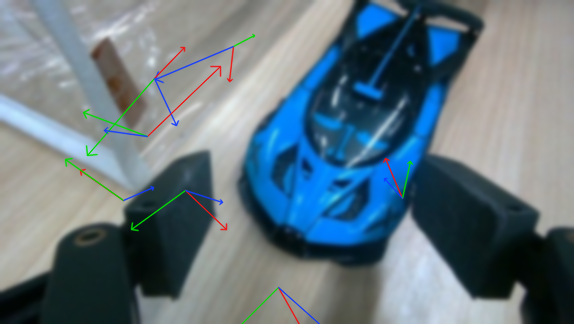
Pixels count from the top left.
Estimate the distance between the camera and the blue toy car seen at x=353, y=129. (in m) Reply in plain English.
I'd say 0.119 m.
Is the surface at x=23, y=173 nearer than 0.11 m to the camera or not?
no
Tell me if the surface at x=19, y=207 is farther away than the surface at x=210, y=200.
yes
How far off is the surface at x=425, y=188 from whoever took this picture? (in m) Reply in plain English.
It's roughly 0.087 m from the lens.
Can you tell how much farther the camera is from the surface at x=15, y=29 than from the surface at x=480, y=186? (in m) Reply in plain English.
0.118 m, approximately.
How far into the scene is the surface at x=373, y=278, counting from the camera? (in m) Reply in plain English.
0.113 m, roughly.
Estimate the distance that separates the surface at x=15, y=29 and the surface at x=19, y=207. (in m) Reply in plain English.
About 0.137 m.
